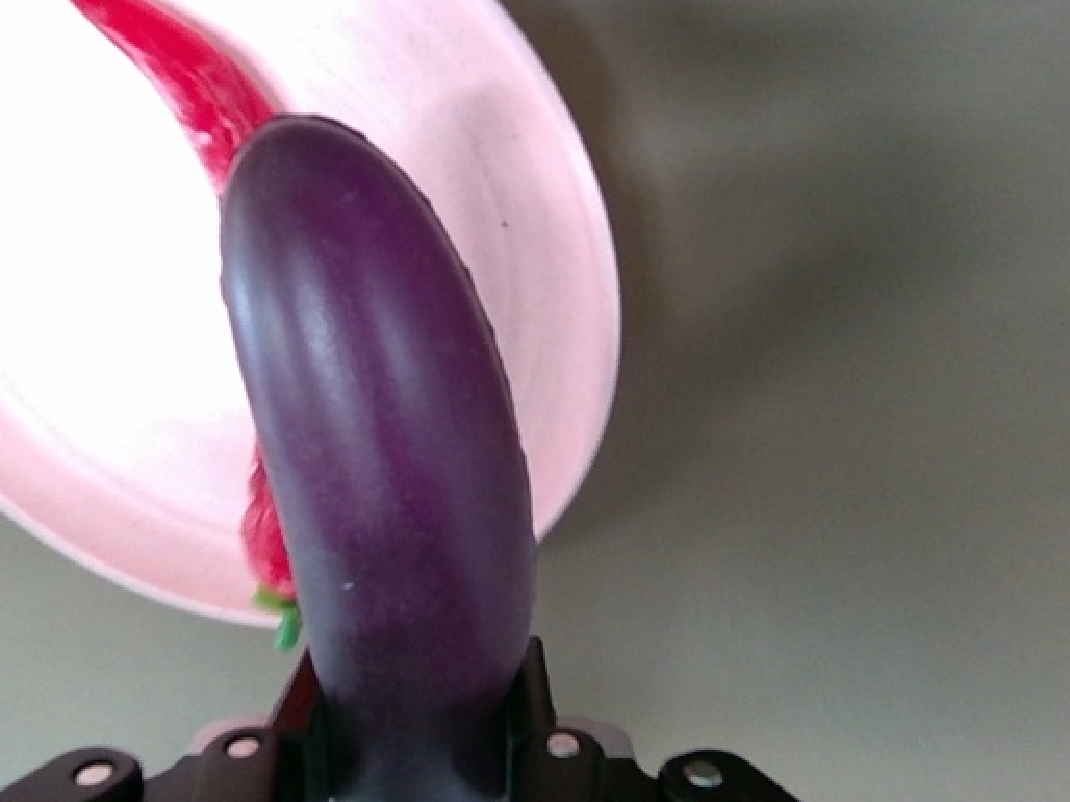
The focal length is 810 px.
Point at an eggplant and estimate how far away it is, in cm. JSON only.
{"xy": [375, 384], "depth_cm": 11.3}
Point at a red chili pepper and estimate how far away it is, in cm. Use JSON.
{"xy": [219, 107], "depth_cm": 18.7}
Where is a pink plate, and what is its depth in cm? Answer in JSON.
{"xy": [11, 207], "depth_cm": 21.2}
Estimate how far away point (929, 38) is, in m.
0.15
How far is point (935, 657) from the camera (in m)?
0.23
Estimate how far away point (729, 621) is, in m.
0.24
